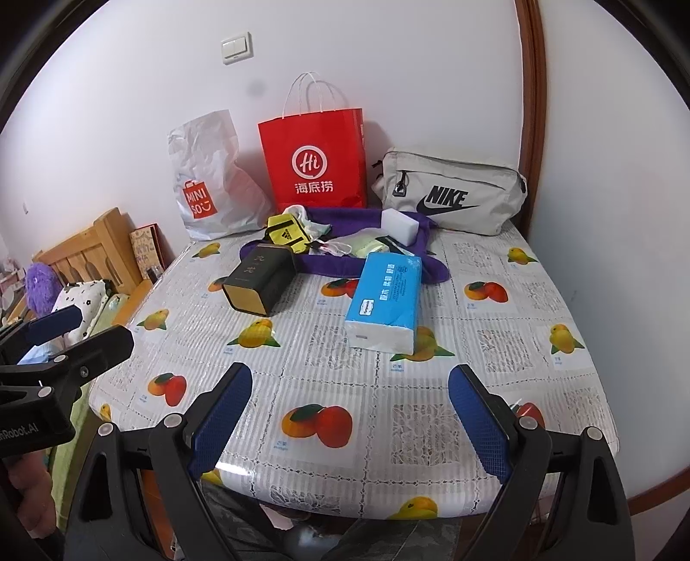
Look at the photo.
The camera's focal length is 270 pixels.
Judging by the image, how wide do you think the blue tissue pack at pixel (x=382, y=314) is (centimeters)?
roughly 8.5 cm
